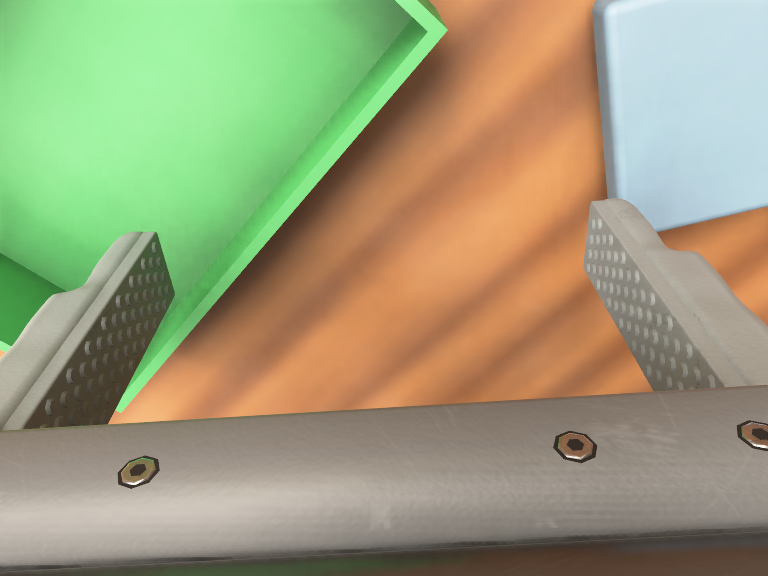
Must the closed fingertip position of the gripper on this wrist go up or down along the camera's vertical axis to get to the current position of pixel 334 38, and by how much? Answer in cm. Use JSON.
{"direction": "up", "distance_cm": 5.6}

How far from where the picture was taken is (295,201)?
0.506 feet

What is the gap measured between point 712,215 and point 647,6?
65 mm

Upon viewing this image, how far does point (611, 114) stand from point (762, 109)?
0.129 feet

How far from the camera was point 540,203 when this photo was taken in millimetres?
193

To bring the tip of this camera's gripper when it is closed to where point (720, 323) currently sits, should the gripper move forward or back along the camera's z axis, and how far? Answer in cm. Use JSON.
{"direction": "back", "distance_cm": 5.6}

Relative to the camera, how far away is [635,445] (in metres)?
0.070

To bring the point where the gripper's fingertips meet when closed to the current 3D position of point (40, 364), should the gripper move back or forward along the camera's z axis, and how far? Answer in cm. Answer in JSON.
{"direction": "back", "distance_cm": 5.2}

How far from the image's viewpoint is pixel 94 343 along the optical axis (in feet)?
0.407

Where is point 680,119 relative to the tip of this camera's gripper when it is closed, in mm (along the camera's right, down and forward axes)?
(82, -35, 2)

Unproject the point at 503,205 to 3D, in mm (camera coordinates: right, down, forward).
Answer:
(37, -26, 194)

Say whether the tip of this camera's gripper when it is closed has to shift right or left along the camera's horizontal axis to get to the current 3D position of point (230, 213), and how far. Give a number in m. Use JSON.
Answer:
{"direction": "left", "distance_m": 0.045}

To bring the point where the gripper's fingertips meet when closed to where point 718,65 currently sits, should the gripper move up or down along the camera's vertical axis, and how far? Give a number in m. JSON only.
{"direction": "up", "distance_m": 0.047}

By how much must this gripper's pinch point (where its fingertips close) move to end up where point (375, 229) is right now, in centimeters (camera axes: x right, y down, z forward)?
(0.0, -0.8, 3.4)

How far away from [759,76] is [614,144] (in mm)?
38

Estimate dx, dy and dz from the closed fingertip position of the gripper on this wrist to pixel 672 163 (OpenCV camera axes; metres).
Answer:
(0.083, -0.024, 0.008)

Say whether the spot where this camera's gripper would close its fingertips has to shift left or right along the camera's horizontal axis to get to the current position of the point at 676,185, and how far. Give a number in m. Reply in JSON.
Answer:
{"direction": "right", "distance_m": 0.086}

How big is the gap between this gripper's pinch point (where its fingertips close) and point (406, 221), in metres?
0.036

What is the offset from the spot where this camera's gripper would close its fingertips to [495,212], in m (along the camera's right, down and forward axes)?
(0.038, -0.014, 0.031)

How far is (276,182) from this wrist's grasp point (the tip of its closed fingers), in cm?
4.3
